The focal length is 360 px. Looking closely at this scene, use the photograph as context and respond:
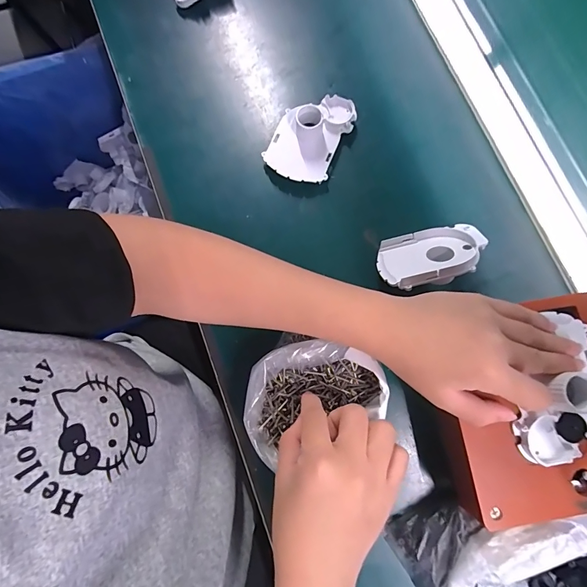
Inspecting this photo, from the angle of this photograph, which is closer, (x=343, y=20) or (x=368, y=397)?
(x=368, y=397)

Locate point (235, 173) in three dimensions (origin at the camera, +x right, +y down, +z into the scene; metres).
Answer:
(-0.060, -0.126, 0.379)

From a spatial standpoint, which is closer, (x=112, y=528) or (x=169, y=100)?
(x=112, y=528)

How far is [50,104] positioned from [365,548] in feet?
2.521

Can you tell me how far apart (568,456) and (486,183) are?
0.266 meters

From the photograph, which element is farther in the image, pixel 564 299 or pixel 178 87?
pixel 178 87

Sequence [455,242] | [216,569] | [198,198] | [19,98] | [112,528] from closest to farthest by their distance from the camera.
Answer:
[112,528] → [216,569] → [455,242] → [198,198] → [19,98]

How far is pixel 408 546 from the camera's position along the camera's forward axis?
28.5 cm

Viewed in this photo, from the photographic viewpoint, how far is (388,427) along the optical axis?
247 millimetres

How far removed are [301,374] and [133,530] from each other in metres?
0.152

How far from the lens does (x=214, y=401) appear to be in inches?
15.70

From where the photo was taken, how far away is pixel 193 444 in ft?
1.028

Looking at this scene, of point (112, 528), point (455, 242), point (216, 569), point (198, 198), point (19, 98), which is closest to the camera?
point (112, 528)

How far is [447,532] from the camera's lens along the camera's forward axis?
27.4cm

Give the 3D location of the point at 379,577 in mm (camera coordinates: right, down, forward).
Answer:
(74, 244, 302)

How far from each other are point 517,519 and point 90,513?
27.2 centimetres

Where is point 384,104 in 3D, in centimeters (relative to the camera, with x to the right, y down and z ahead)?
(10.0, -20.7, 39.1)

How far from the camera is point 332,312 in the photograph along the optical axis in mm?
258

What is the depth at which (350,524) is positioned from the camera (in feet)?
0.690

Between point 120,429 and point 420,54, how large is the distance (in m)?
0.459

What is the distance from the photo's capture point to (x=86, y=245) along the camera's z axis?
0.232 meters

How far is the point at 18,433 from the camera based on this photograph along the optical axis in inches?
7.25

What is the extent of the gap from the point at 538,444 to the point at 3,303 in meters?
0.348
